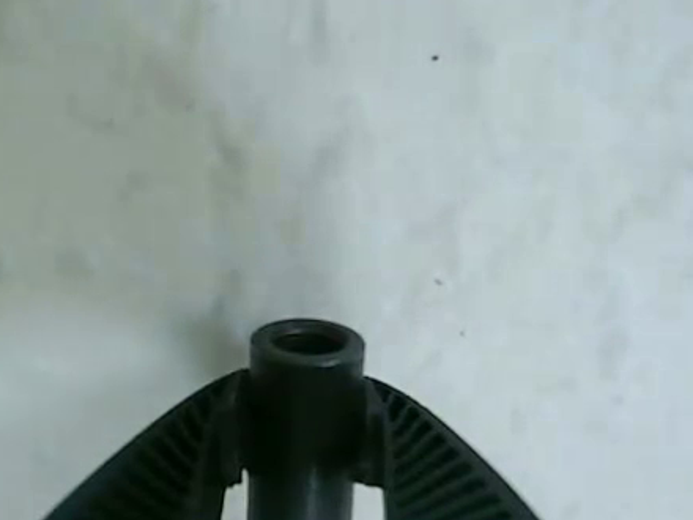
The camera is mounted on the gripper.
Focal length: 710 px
What's the additional depth of the spot at pixel column 224, row 202 compared with the spot at pixel column 205, row 517?
3.2 cm
Measure the sleeve at pixel column 306, row 445 to the spot at pixel column 224, row 202, straight line.
4.6 cm
Quick check: how far is the spot at pixel column 597, row 37 from the spot at pixel column 441, row 180?
3.6 cm
the camera and the sleeve at pixel column 306, row 445 less than 22 cm apart? True or false?
true
If I drew a straight line from the spot at pixel column 312, row 449 to the spot at pixel column 41, row 66, how long would it be?
8.0 cm
Compute the depth of the spot at pixel column 312, row 449 in camera coordinates.
11.5 cm
Estimate how far from the lens the spot at pixel column 441, row 180 is.
13.2 cm
